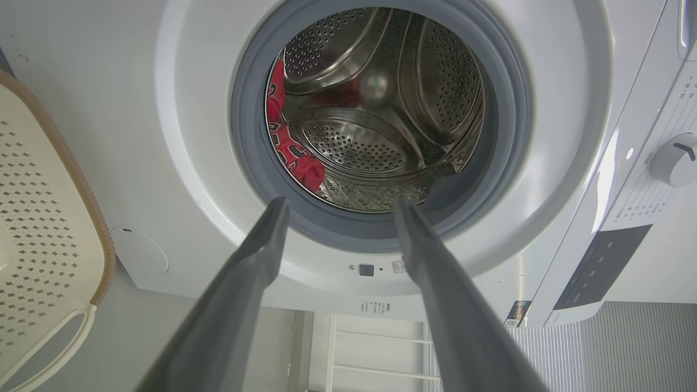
Q: Tell me how far into the scene the surface at 81,68 sits, measured from the camera. I need it in centimetres.
A: around 30.2 centimeters
Q: Tell me how far into the scene the surface at 317,38 sits, measured from the camera. I need it in centimetres.
A: around 62.8 centimeters
Q: Tell me how far into the scene the surface at 450,241 sits, measured from the camera. I need it in centimetres.
A: around 38.1 centimeters
Q: Tell me how far into the scene the surface at 207,42 sits, measured from the camera. I need it in centimetres.
A: around 29.0 centimeters
Q: Tell me how far into the scene the surface at 233,152 sits, measured from the camera. I need it in centimetres.
A: around 35.6 centimeters
Q: Tell me how far into the scene the surface at 453,324 sits, measured from the camera. I need it in centimetres.
A: around 6.1 centimeters
